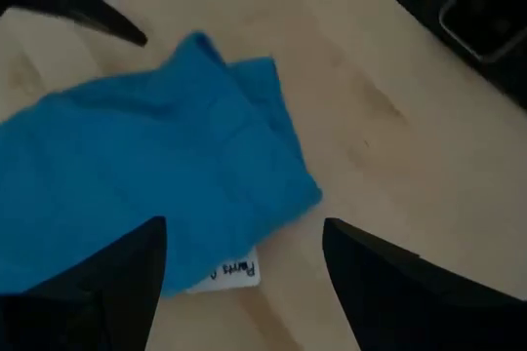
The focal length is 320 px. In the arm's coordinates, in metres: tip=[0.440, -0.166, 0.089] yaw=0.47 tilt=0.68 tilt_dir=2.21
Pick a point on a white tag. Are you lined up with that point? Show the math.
White tag: pixel (236, 274)
Going straight down, the gripper lands at: (262, 255)
Offset right in the picture ≈ -0.016 m
Offset up in the picture ≈ -0.011 m
Picture right, in the arm's axes = (cos(yaw), sin(yaw)) = (cos(0.47), sin(0.47)) = (0.892, 0.453)
Picture up, in the arm's axes = (-sin(yaw), cos(yaw)) = (-0.453, 0.892)
Move = offset right * picture right + offset up * picture up = -0.016 * (0.892, 0.453) + (-0.011) * (-0.453, 0.892) = (-0.009, -0.017) m
Target = tip + move = (0.440, -0.166) + (-0.009, -0.017) = (0.431, -0.183) m
Length of the move = sqrt((-0.009)^2 + (-0.017)^2) = 0.019 m
Lined up (within 0.02 m)? 0.019 < 0.02, so yes
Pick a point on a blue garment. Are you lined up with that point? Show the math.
Blue garment: pixel (167, 141)
Going straight down, the gripper lands at: (262, 255)
Offset right in the picture ≈ -0.055 m
Offset up in the picture ≈ 0.067 m
Picture right, in the arm's axes = (cos(yaw), sin(yaw)) = (cos(0.47), sin(0.47)) = (0.892, 0.453)
Picture up, in the arm's axes = (-sin(yaw), cos(yaw)) = (-0.453, 0.892)
Move = offset right * picture right + offset up * picture up = -0.055 * (0.892, 0.453) + 0.067 * (-0.453, 0.892) = (-0.079, 0.035) m
Target = tip + move = (0.440, -0.166) + (-0.079, 0.035) = (0.361, -0.131) m
Length of the move = sqrt((-0.079)^2 + 0.035^2) = 0.086 m
Lined up (within 0.02 m)? 0.086 >= 0.02, so no
